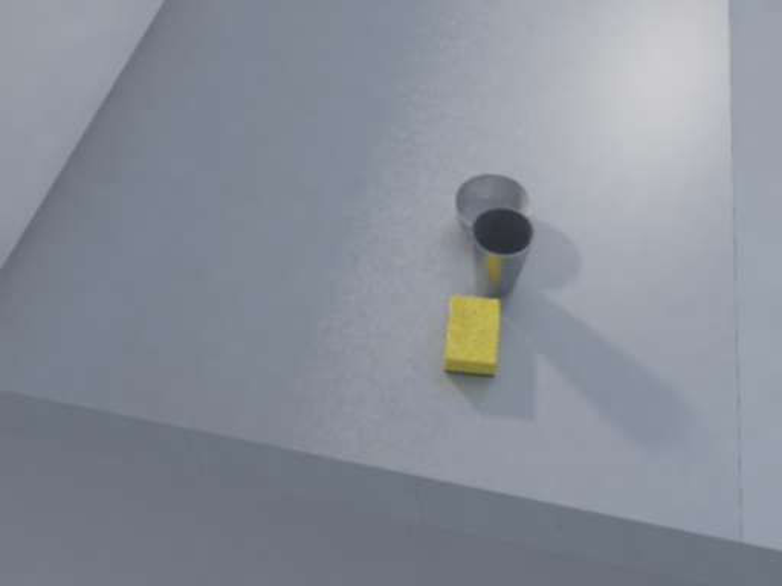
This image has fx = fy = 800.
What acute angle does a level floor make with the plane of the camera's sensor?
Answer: 34°
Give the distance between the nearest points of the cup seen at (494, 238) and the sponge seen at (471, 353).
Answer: 0.019m
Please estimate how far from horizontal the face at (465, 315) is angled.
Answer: 0°
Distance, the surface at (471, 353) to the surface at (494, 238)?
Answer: 0.169m
